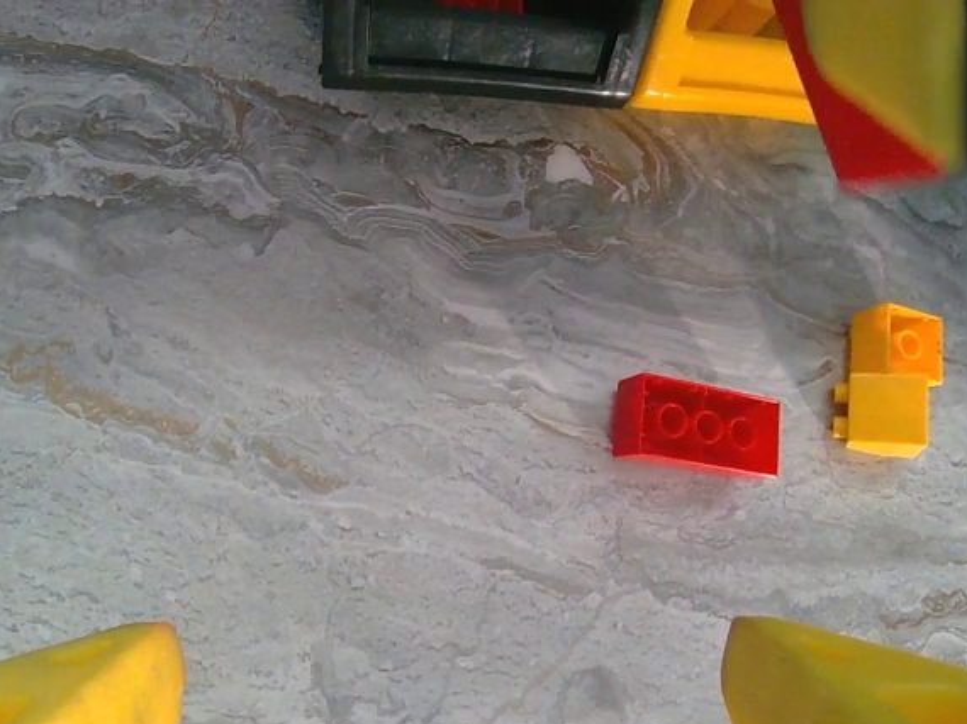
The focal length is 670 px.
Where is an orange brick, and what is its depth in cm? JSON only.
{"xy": [888, 382], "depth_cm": 28.6}
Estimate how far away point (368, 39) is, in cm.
22.4
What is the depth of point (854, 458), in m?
0.303
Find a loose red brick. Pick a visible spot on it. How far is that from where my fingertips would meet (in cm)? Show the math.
Where the fingertips would meet: pixel (450, 658), depth ≈ 9.3 cm
Loose red brick: pixel (698, 426), depth ≈ 25.9 cm
Forward = object depth - fingertip depth = 25.9 - 9.3 = 16.6 cm
Right of the fingertips ≈ 9.9 cm
Down from the fingertips ≈ -2.8 cm
Distance = √(forward² + right² + down²) = √(16.6² + 9.9² + (-2.8)²) = 19.5 cm
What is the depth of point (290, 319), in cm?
24.2
